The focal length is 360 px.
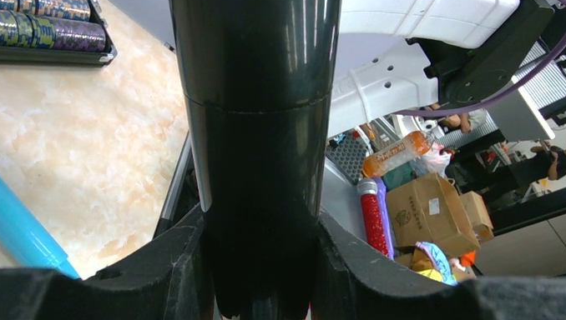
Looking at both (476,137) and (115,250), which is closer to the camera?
(115,250)

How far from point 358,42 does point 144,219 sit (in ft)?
1.663

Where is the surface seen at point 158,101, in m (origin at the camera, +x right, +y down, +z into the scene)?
(-0.193, -0.091, 0.545)

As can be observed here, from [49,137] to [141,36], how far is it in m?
0.271

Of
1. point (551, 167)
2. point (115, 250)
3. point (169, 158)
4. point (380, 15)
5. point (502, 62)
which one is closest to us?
point (380, 15)

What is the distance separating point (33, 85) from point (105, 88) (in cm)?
9.2

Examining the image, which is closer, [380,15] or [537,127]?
[380,15]

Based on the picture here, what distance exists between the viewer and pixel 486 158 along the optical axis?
4.429 meters

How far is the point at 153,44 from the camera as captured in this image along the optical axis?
601mm

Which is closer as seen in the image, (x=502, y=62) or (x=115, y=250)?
(x=502, y=62)

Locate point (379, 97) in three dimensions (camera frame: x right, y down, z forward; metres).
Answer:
(0.103, -0.068, 0.397)

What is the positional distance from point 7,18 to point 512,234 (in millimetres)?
4318

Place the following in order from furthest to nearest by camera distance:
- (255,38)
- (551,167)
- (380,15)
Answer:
(551,167), (380,15), (255,38)

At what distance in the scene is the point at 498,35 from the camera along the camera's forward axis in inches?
12.91

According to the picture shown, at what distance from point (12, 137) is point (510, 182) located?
4571mm

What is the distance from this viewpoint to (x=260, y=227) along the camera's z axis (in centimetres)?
9.1

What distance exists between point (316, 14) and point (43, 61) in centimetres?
45.7

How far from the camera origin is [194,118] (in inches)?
3.23

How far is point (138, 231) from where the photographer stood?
1.368 feet

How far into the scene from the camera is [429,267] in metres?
2.400

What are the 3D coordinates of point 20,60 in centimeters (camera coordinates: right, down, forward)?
(-29.6, -11.3, 38.5)

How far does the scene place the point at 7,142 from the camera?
0.349 meters

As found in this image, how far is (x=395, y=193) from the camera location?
3.004 meters
